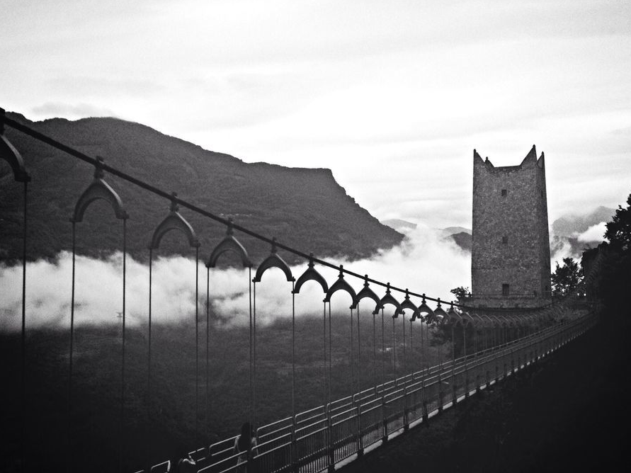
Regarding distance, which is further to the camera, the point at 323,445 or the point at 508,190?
the point at 508,190

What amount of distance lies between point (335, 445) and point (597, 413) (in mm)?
24976

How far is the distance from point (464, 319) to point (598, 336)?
61.1ft

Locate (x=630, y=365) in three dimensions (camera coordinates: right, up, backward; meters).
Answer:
(14.10, -5.77, -39.30)

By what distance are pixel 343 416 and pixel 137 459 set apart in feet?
160

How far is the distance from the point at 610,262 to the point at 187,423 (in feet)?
144

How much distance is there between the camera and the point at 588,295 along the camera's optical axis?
54.1 meters

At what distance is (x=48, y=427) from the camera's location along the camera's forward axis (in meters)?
75.8

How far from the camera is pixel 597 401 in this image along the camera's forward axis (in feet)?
126

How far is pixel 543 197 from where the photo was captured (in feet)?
196

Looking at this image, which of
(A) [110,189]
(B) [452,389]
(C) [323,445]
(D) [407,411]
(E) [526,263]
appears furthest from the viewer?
(E) [526,263]

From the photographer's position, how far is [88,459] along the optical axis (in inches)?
2753

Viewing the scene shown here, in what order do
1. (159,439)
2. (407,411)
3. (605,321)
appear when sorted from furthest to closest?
1. (159,439)
2. (605,321)
3. (407,411)

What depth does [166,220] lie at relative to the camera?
9340 millimetres

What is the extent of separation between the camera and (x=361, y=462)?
16500 millimetres

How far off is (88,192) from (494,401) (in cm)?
3710

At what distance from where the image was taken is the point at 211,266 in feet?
42.6

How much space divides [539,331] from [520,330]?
120 inches

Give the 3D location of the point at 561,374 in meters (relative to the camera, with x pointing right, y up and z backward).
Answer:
(12.85, -7.26, -45.71)

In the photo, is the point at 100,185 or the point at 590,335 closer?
the point at 100,185

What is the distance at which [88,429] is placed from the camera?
76308 millimetres

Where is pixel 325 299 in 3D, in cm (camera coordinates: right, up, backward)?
(18, -119, -1613)

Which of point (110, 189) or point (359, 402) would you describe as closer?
point (110, 189)
